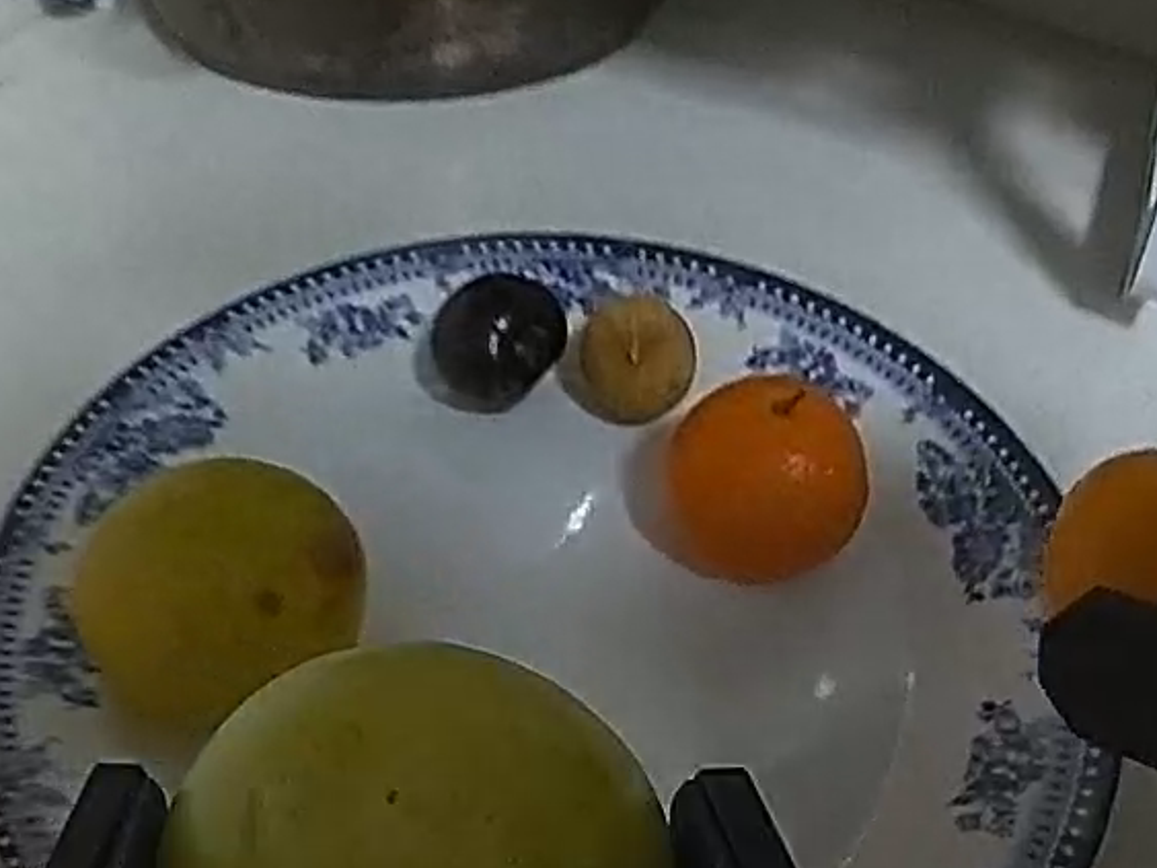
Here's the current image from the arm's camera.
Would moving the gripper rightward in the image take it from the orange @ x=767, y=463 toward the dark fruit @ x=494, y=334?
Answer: no
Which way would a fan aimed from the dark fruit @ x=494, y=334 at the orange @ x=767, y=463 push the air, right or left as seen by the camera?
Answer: right
